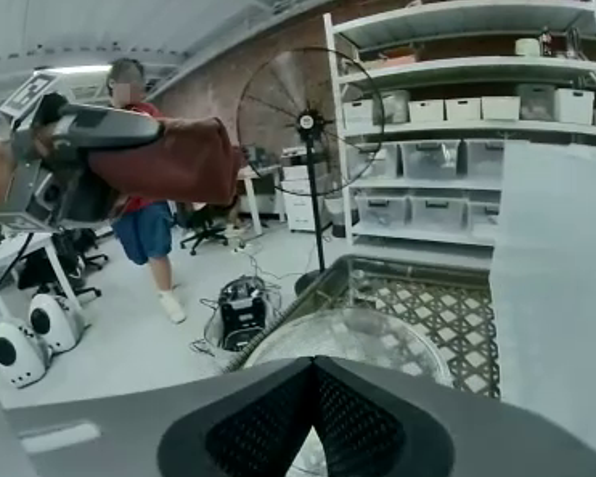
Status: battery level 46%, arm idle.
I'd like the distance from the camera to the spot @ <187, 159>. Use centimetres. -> approximately 19.0cm
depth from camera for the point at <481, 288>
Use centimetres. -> approximately 38.3cm
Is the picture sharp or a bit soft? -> The picture is a bit soft, with little fine detail in the background.
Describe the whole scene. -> This is an indoor workspace with a pale floor, a brick wall and white shelves holding bins and boxes. A person in a red top and blue shorts stands on the left, and a large round fan on a stand is near the middle. A gripper is at the bottom edge, in front of a clear round object and a tray with a patterned surface, and another device reaches in from the left.
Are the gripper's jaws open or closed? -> They look closed.
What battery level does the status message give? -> 46%
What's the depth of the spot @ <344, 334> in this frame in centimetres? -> approximately 35.2cm
